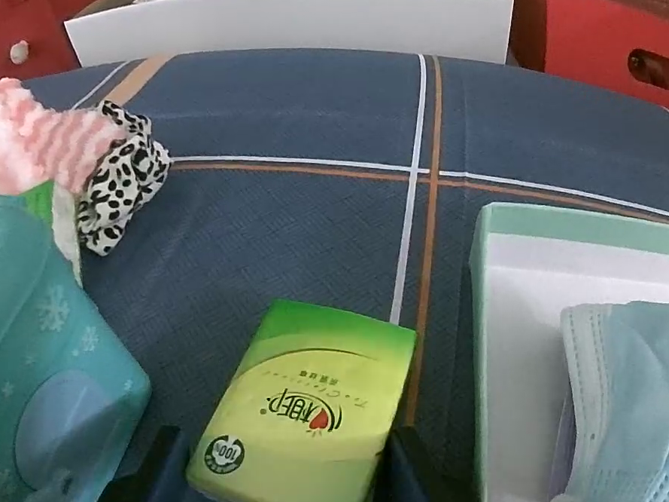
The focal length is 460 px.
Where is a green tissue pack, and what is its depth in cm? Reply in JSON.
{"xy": [304, 424], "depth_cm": 11.7}
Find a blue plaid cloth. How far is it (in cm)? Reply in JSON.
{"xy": [311, 145], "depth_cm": 22.3}
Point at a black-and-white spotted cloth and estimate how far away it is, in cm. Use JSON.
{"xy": [123, 183], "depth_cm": 17.4}
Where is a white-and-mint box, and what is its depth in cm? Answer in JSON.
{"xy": [500, 251], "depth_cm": 15.4}
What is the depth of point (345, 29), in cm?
31.6
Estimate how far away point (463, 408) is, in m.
0.14
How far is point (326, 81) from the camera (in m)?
0.26
